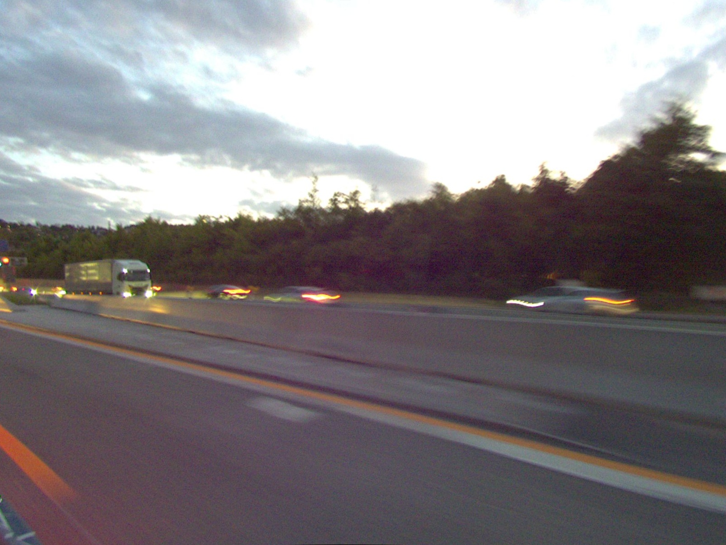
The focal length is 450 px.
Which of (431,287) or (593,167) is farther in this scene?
(431,287)

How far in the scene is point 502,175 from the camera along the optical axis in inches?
1819

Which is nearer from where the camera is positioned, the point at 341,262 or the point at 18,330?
the point at 18,330

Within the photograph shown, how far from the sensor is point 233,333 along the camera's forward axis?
10217 mm

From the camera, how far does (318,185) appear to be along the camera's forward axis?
2580 inches

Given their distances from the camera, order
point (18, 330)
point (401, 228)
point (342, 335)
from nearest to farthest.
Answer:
point (342, 335) → point (18, 330) → point (401, 228)

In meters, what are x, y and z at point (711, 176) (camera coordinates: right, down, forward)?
(23.17, -6.22, 30.89)

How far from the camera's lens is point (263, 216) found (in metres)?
66.5

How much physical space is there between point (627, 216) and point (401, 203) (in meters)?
31.1

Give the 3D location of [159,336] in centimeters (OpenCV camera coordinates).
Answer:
(-522, 158, 1144)

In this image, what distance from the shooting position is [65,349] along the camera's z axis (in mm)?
9740

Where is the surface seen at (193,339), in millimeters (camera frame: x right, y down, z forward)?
(-4005, 1549, 10551)

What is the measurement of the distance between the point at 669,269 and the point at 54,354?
3294 cm

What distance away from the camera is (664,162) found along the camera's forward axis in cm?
3012

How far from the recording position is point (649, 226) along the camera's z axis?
28452 millimetres

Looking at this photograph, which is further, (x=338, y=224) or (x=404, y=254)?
(x=338, y=224)

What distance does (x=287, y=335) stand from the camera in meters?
8.87

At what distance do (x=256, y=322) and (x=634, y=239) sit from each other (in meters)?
30.4

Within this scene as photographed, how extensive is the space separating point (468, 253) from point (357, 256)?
11704 millimetres

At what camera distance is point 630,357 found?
4858 millimetres

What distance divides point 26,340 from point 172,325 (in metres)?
3.52

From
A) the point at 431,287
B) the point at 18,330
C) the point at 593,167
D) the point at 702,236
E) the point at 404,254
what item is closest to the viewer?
the point at 18,330

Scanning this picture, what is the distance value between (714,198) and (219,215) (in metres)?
65.1
